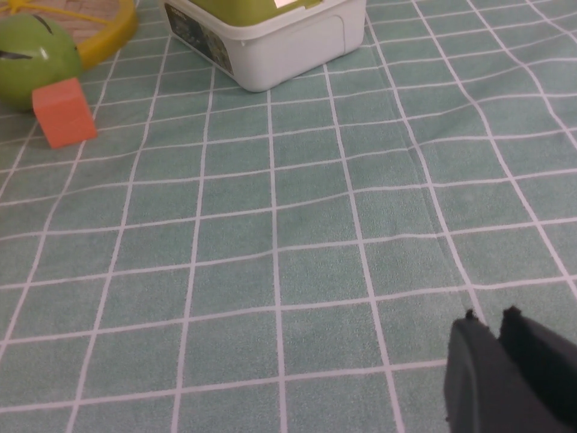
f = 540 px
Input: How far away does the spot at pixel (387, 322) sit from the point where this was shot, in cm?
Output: Approximately 28.3 cm.
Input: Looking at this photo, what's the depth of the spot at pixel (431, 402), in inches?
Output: Approximately 9.7 in.
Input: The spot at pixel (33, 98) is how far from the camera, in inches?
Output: Approximately 17.2 in.
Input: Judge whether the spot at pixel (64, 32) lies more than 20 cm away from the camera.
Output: Yes.
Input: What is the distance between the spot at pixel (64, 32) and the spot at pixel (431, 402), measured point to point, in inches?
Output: Approximately 16.5 in.
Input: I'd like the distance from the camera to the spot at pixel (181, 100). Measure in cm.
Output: Approximately 48.5 cm.
